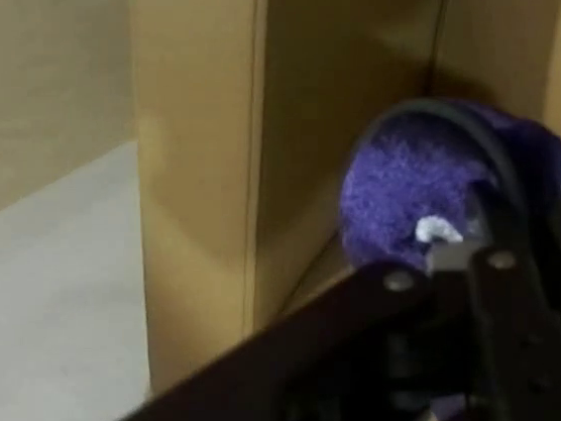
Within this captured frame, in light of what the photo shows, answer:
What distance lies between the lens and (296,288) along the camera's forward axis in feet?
1.83

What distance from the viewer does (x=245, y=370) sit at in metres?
0.10

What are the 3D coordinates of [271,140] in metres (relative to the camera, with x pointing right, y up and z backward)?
(-0.004, 0.042, -0.443)

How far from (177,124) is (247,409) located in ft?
1.25

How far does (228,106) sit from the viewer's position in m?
0.43

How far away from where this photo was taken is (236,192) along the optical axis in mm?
463

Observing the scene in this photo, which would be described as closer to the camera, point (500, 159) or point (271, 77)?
point (500, 159)

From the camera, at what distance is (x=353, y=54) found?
48.6cm

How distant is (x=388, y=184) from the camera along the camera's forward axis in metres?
0.18

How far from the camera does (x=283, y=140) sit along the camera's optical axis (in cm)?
45.4

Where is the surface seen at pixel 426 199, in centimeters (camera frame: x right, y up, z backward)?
(3.4, 0.3, -16.8)

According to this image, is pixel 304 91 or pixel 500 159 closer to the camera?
pixel 500 159

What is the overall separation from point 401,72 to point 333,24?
135 millimetres

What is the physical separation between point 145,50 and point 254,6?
89 mm

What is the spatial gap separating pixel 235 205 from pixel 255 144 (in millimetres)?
51

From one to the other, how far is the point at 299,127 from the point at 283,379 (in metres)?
0.37

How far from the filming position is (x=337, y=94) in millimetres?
490

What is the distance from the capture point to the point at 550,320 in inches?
3.95

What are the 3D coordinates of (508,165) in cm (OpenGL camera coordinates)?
(4.9, 1.0, -15.3)

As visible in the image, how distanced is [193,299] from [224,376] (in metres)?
0.45
